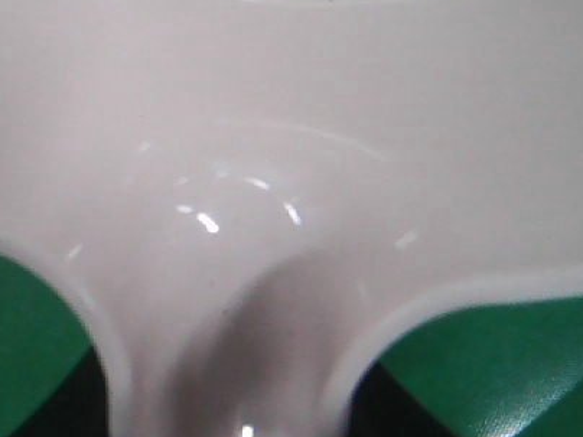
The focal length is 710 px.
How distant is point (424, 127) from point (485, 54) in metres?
0.015

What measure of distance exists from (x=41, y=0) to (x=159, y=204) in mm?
40

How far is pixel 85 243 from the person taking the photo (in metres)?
0.118

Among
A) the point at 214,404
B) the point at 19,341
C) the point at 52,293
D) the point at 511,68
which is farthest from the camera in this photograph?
the point at 19,341

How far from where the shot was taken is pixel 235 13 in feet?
0.414

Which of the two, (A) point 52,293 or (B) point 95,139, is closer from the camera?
(B) point 95,139

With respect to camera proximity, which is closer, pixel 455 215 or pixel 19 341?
pixel 455 215

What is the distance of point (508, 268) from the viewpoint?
0.430 feet

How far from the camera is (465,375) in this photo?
0.632ft

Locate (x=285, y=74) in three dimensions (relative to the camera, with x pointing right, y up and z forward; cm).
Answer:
(-0.1, 2.6, 12.7)

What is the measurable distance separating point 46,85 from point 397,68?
0.190 feet

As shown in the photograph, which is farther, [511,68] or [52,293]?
[52,293]

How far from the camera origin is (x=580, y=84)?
12.1 centimetres

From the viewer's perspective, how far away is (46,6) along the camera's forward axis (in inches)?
4.54

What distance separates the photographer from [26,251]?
0.427 feet

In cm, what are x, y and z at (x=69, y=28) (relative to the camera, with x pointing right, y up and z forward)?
(-3.8, 3.3, 11.8)

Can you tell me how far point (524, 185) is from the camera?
0.382 feet

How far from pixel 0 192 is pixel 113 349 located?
1.37 inches

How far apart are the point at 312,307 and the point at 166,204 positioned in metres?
0.029

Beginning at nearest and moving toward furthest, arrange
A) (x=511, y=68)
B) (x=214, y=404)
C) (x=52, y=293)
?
(x=214, y=404) < (x=511, y=68) < (x=52, y=293)

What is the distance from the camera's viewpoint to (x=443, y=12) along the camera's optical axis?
11.9cm

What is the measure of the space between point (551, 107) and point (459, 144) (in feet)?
0.052

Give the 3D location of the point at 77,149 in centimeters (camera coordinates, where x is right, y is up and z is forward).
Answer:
(-3.5, 1.1, 11.3)
